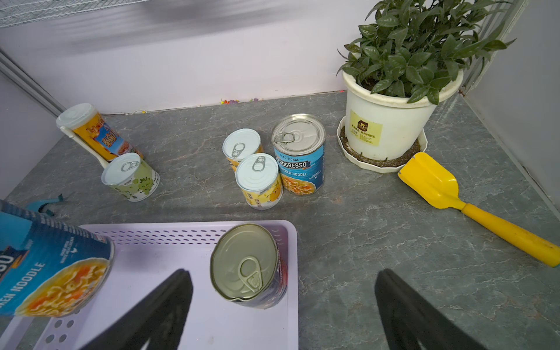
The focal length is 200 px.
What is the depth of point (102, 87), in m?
0.567
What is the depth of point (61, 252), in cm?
18.7
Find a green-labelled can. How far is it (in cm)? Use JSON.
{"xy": [129, 175], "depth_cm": 37.0}
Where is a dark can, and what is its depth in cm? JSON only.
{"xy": [55, 258], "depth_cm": 18.2}
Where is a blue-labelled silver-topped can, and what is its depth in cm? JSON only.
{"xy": [298, 134], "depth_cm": 30.8}
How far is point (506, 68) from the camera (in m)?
0.410
